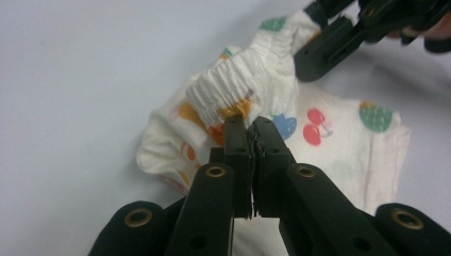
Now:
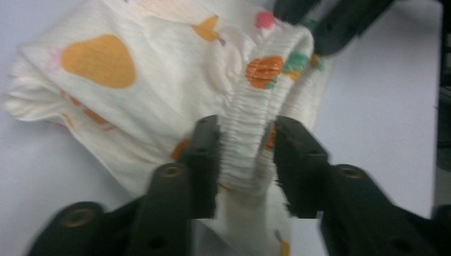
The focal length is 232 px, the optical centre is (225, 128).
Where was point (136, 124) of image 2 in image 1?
hidden
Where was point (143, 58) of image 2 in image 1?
hidden
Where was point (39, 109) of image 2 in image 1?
[165, 164]
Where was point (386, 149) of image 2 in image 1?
out of view
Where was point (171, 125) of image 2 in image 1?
hidden
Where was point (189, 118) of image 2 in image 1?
hidden
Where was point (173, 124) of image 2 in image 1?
hidden
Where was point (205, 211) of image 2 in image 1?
on the gripper
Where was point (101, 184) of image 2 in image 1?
hidden
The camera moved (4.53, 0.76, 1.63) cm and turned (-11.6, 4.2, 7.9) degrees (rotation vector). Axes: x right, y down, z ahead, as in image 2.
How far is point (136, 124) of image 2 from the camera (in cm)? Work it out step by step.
Match in image 1: hidden, so can't triangulate
Depth by eye ≈ 9.1 cm
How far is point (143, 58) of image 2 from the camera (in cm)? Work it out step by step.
Match in image 1: hidden, so can't triangulate
Depth by eye ≈ 10.1 cm
